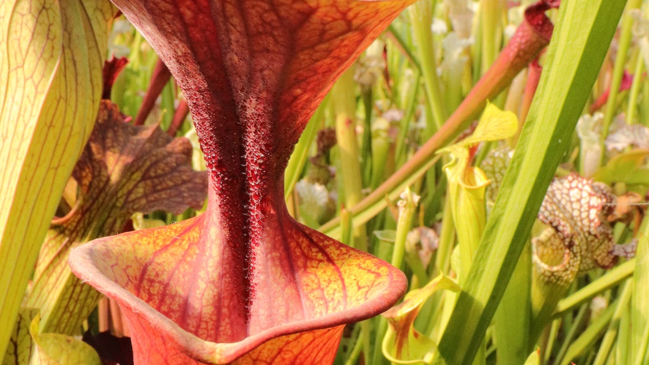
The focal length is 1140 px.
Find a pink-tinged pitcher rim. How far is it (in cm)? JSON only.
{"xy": [248, 343], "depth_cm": 37.5}
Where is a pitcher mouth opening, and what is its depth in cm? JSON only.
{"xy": [185, 263], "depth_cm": 42.7}
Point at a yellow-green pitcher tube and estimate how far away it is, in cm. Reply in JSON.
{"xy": [11, 201], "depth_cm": 51.1}
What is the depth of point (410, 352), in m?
0.544
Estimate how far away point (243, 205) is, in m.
0.410
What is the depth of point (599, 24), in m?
0.424
